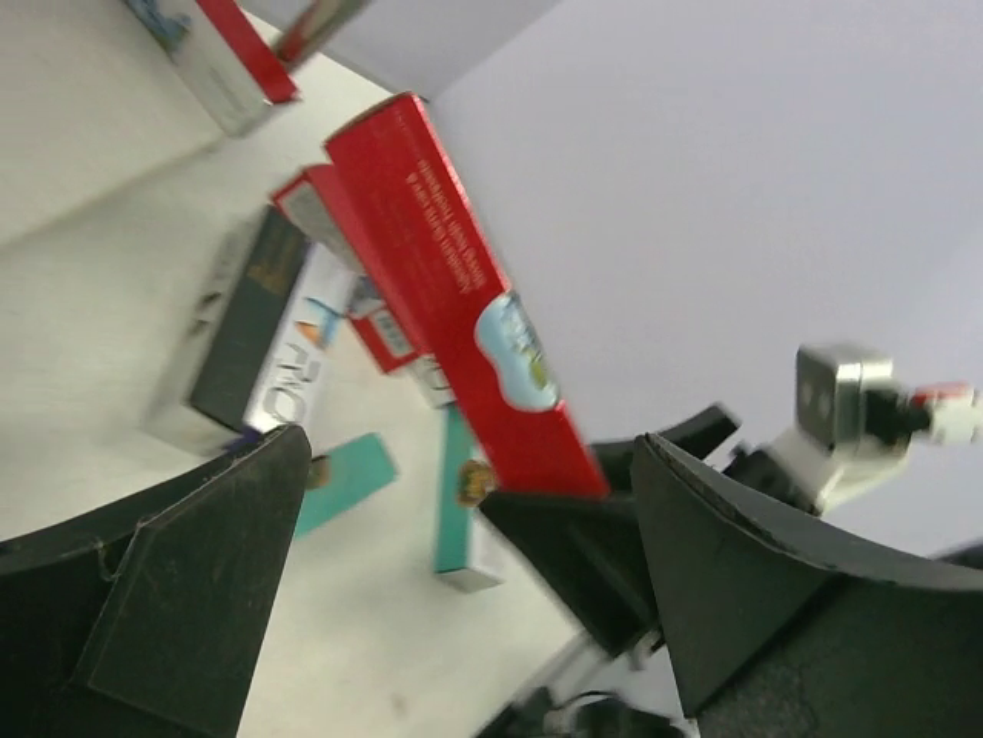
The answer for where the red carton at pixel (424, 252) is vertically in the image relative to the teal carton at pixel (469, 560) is up.
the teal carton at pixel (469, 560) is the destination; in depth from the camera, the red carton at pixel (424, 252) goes farther
